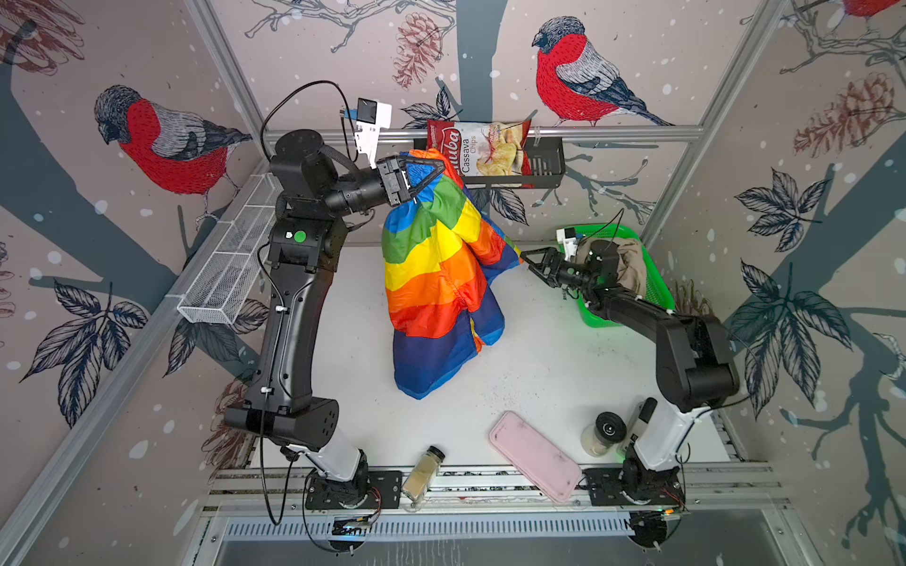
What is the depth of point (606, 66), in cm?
86.8
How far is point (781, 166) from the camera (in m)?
0.732
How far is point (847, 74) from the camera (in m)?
0.602
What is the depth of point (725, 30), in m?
0.810
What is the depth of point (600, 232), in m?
0.859
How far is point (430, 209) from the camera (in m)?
0.549
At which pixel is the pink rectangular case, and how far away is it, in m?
(541, 461), 0.756 m
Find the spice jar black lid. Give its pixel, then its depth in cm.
(428, 465), 75.1 cm
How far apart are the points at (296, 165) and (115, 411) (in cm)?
48.4
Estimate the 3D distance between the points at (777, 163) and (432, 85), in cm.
81.5
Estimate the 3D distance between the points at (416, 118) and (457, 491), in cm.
94.1
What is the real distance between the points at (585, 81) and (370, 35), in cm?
55.0
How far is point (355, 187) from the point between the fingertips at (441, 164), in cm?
13.8
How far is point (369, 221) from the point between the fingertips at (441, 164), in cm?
14.2
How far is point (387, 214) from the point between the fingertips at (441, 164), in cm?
17.1
